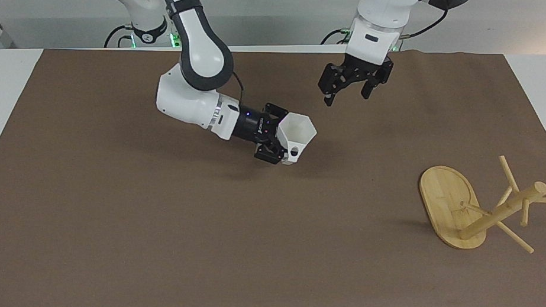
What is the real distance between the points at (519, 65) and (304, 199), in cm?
90.7
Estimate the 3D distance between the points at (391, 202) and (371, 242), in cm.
12.2
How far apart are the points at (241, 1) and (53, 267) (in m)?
1.411
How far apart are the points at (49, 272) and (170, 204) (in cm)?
29.6
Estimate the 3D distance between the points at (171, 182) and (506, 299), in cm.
82.7
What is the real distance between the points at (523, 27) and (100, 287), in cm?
234.2
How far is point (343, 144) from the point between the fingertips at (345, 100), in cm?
27.8
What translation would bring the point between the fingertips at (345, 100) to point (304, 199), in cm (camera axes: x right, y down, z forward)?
-7.0, 24.7, 15.2
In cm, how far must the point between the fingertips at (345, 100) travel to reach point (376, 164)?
29.9
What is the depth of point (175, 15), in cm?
68.5
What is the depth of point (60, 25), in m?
1.880
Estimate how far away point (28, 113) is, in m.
1.073
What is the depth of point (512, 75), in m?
1.208
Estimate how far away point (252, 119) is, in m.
0.804
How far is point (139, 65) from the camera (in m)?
1.199
